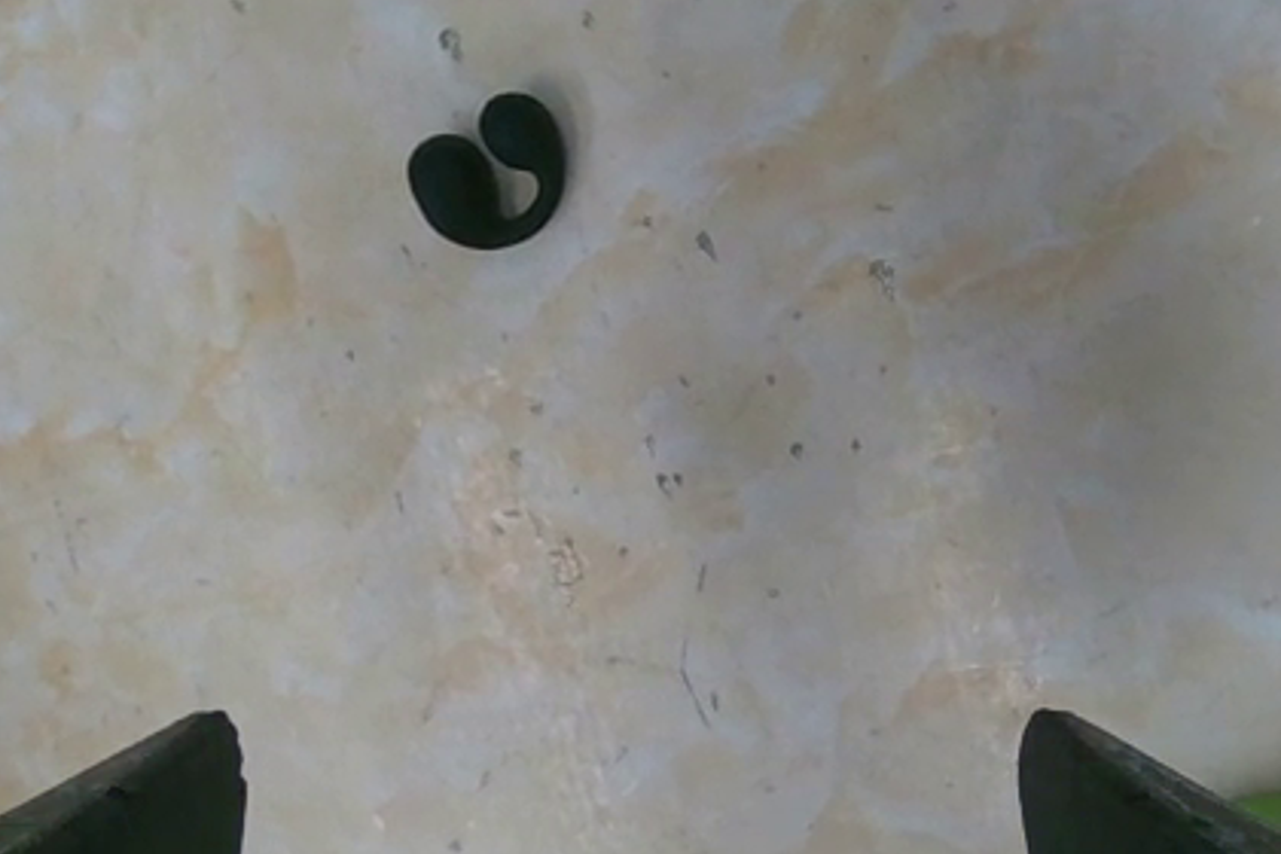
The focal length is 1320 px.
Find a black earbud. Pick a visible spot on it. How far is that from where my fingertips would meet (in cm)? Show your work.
Where the fingertips would meet: at (630, 734), depth ≈ 14.9 cm
Black earbud: at (516, 129), depth ≈ 21.4 cm
Ahead = object depth - fingertip depth = 21.4 - 14.9 = 6.5 cm
Right of the fingertips ≈ -2.0 cm
Down from the fingertips ≈ -8.9 cm
Distance = √(ahead² + right² + down²) = √(6.5² + (-2.0)² + (-8.9)²) = 11.2 cm
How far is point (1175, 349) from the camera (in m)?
0.197
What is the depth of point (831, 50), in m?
0.203
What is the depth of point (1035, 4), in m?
0.191
